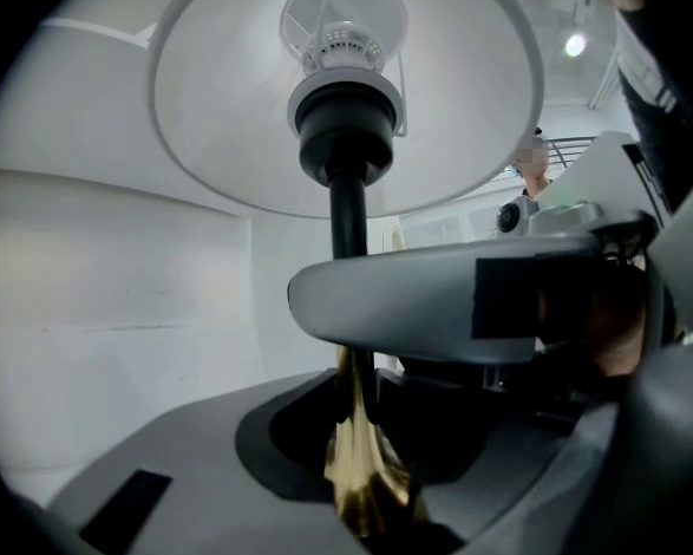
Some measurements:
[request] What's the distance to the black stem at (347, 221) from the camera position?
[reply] Around 8 cm.
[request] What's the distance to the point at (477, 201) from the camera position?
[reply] Around 291 cm.
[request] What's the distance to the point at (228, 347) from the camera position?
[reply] Around 29 cm.
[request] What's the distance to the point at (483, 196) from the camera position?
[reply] Around 286 cm.
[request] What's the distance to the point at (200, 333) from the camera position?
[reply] Around 25 cm.
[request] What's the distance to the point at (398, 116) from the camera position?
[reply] Around 9 cm.
